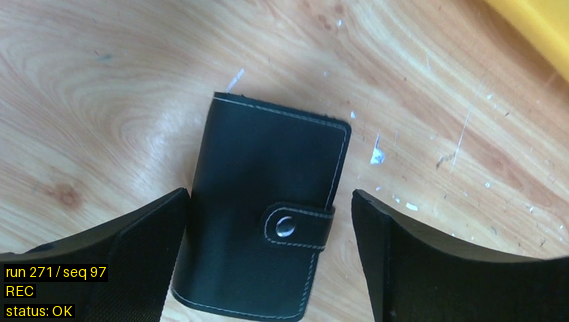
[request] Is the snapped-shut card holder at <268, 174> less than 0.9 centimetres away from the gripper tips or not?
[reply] No.
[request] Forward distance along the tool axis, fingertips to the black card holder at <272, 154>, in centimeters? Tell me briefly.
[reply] Estimated 0.6 centimetres.
